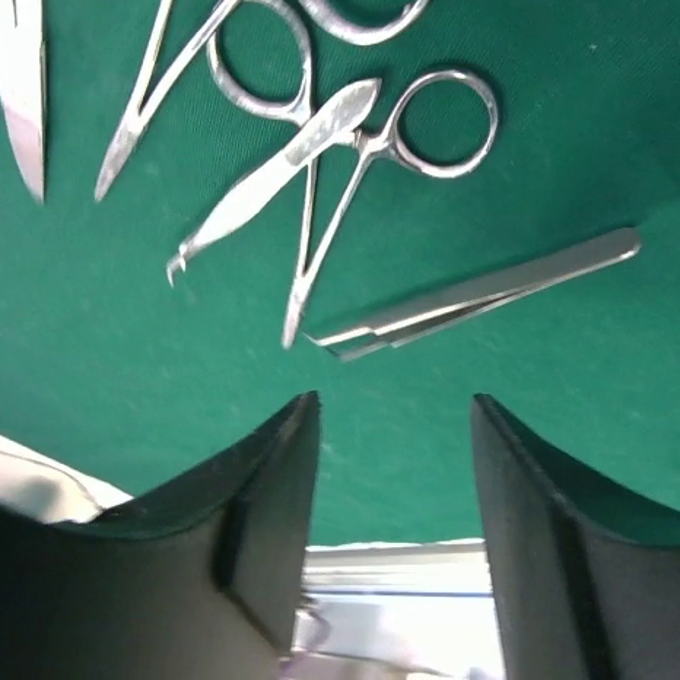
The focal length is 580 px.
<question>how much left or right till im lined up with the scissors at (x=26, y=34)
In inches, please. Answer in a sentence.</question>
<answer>Laterally, the scissors at (x=26, y=34) lies away from the gripper tips by 3.3 inches to the left.</answer>
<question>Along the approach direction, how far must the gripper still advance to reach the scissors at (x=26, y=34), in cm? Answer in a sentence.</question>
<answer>The forward distance from the fingertips along the approach axis to the scissors at (x=26, y=34) is 5.4 centimetres.</answer>
